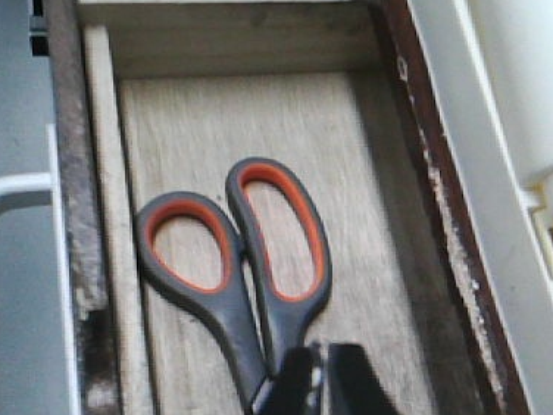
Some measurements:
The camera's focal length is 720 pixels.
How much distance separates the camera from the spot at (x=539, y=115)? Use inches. 8.2in.
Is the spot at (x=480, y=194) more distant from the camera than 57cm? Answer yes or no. No.
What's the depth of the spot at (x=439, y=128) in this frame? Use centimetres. 24.6cm.
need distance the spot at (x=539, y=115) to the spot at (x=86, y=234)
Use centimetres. 14.1cm.
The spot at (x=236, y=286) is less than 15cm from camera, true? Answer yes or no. No.
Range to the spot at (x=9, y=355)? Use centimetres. 24.1cm.
